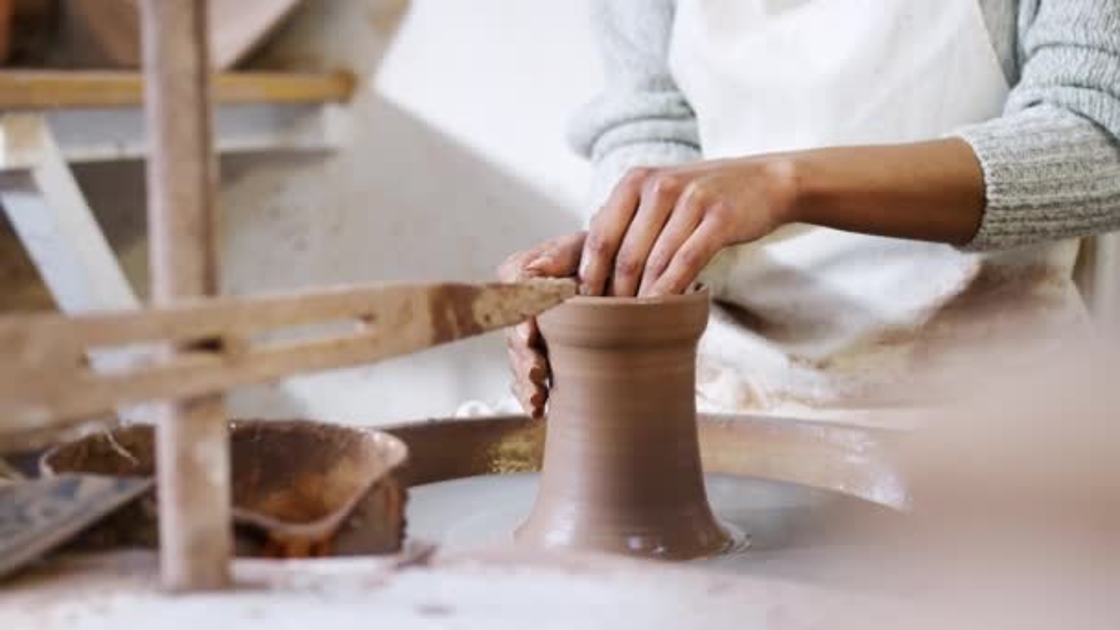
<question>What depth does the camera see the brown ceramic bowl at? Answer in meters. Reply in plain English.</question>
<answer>It's 1.08 metres away.</answer>
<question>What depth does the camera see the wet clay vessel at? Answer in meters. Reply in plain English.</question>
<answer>It's 1.27 metres away.</answer>
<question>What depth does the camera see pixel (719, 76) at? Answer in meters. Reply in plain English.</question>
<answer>It's 1.74 metres away.</answer>
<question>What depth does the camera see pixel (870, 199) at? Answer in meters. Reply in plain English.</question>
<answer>It's 1.47 metres away.</answer>
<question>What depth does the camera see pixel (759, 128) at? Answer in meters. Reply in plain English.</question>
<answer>It's 1.74 metres away.</answer>
